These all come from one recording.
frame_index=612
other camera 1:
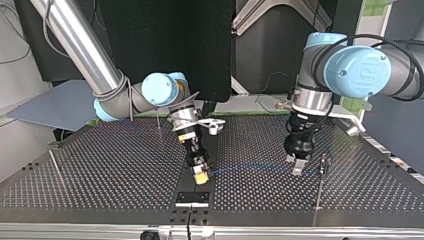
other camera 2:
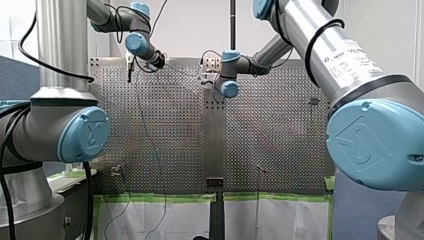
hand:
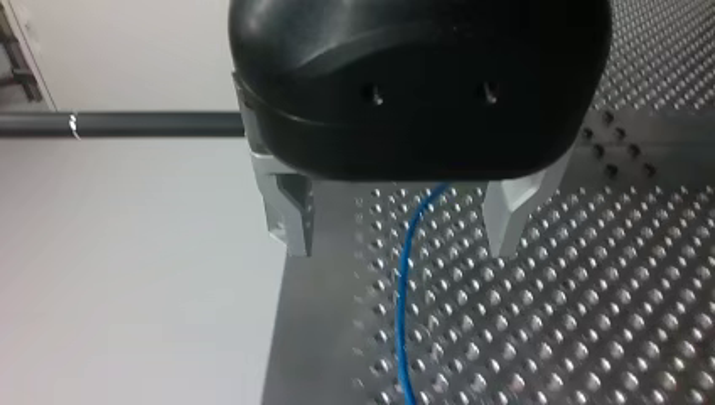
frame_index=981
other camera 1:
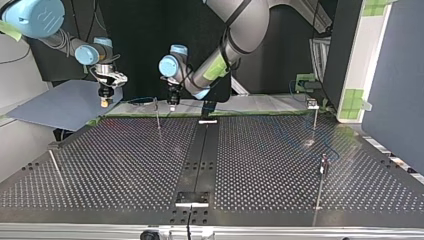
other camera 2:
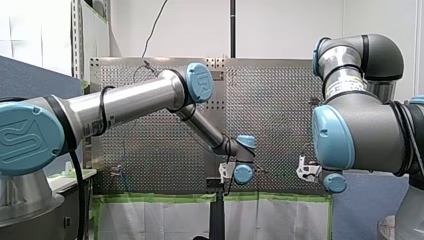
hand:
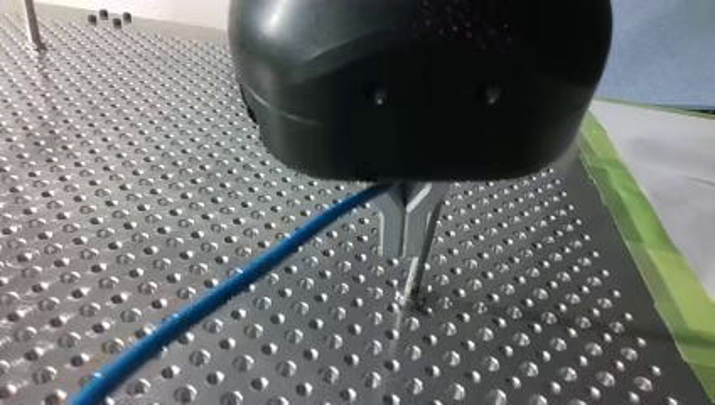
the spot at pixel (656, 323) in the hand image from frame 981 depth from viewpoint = 304 millimetres
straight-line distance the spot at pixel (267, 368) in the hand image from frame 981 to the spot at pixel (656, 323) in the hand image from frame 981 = 228 millimetres
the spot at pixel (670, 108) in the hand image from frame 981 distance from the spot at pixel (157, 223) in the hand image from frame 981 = 660 millimetres
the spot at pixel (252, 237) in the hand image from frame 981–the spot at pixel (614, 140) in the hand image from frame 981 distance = 411 millimetres
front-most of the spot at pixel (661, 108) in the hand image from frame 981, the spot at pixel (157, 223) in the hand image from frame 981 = The spot at pixel (157, 223) in the hand image from frame 981
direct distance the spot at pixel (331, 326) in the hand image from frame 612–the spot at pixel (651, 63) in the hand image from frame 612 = 512 millimetres
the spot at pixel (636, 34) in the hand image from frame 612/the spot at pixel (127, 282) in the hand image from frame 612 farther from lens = The spot at pixel (636, 34) in the hand image from frame 612
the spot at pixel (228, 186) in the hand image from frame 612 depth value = 469 millimetres
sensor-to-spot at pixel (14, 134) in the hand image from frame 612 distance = 549 millimetres
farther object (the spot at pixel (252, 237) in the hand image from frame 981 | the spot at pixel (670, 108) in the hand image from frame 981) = The spot at pixel (670, 108) in the hand image from frame 981
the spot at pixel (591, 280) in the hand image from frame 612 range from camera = 327 millimetres
